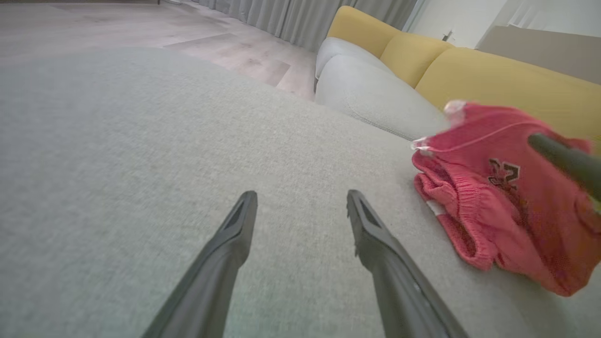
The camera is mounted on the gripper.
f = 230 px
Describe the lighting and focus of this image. The scene is brightly and evenly lit, with some blur at the right edge and in the foreground.
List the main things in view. A coral-red garment, a grey cushioned surface, a yellow and grey sofa back, wood-look flooring, a grey curtain and dark gripper fingers.
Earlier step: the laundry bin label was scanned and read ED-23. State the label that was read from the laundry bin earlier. ED-23
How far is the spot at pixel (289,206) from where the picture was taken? 18.5 centimetres
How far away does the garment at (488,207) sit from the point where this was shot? 20.4 centimetres
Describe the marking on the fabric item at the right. It has a dark character-like print with a light outline.
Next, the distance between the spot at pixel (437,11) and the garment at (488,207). 299.9 centimetres
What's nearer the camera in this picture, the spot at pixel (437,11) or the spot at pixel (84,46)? the spot at pixel (84,46)
